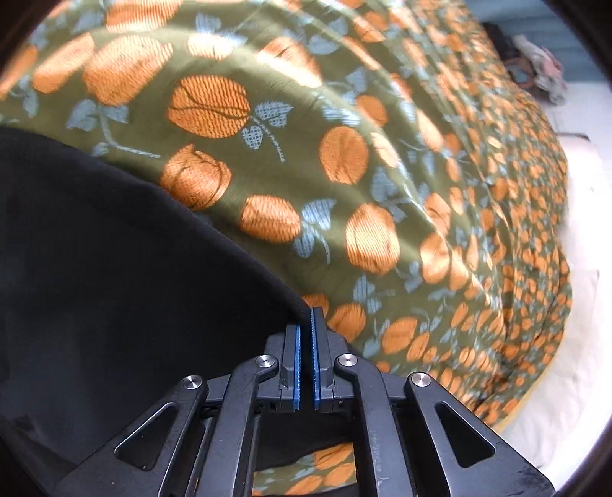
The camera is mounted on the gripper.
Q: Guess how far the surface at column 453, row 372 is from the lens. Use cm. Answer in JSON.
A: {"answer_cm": 29}
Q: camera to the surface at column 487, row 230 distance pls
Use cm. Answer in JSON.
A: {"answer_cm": 29}
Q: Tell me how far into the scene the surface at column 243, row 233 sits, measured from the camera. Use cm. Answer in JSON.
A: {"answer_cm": 12}
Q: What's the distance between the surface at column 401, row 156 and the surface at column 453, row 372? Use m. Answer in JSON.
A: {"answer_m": 0.35}
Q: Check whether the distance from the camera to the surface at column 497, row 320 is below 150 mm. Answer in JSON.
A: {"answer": false}
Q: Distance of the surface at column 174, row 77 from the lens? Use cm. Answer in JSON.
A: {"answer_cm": 8}
